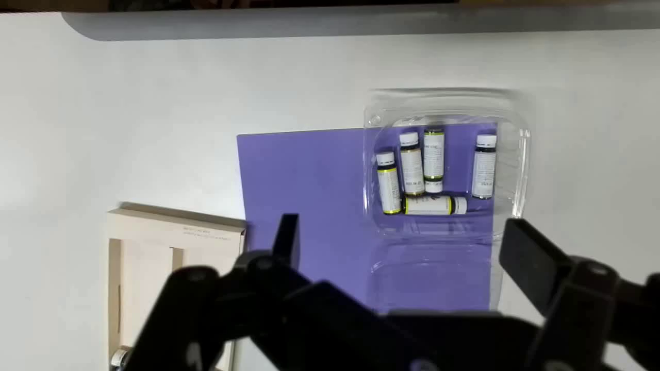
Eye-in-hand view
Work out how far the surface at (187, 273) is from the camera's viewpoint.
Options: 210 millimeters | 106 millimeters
106 millimeters
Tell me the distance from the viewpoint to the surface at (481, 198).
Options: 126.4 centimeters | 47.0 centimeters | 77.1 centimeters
47.0 centimeters
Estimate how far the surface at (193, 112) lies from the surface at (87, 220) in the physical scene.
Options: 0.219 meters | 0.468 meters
0.219 meters
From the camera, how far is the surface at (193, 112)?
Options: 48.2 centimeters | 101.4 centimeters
48.2 centimeters
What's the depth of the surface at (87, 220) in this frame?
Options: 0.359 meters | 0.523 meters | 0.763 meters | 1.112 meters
0.523 meters
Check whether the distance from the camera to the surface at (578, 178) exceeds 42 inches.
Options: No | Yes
No
